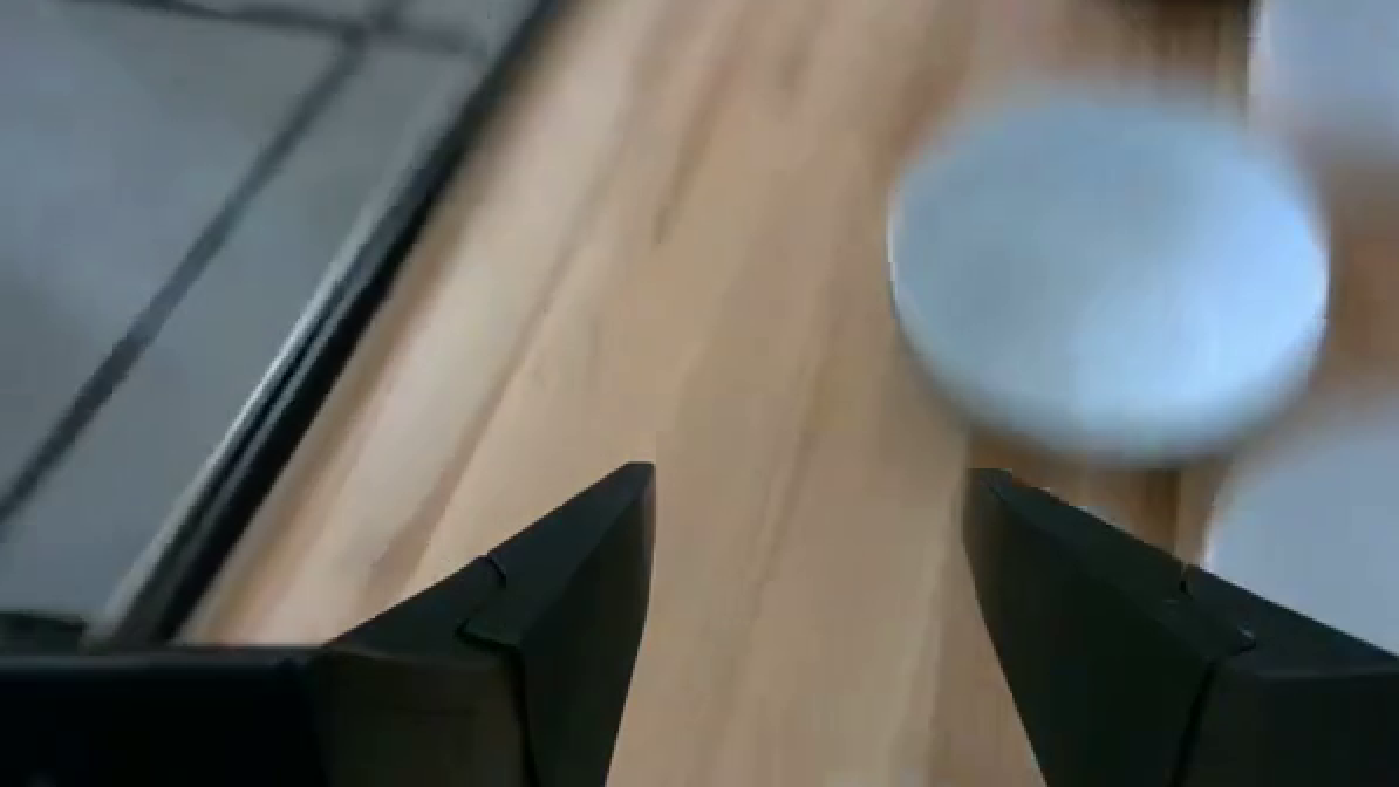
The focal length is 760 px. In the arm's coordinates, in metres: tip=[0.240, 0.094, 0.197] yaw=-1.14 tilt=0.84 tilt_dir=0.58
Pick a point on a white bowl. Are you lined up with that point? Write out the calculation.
White bowl: at (1111, 244)
Going straight down, the gripper lands at: (877, 664)
Offset right in the image ≈ 0.117 m
Offset up in the image ≈ 0.169 m
Image right, in the arm's axes = (cos(yaw), sin(yaw)) = (cos(-1.14), sin(-1.14)) = (0.418, -0.909)
Image up, in the arm's axes = (-sin(yaw), cos(yaw)) = (0.909, 0.418)
Move = offset right * image right + offset up * image up = 0.117 * (0.418, -0.909) + 0.169 * (0.909, 0.418) = (0.203, -0.036) m
Target = tip + move = (0.240, 0.094) + (0.203, -0.036) = (0.443, 0.058) m
Distance to move = sqrt(0.203^2 + (-0.036)^2) = 0.206 m
Lined up (within 0.02 m)? 0.206 >= 0.02, so no
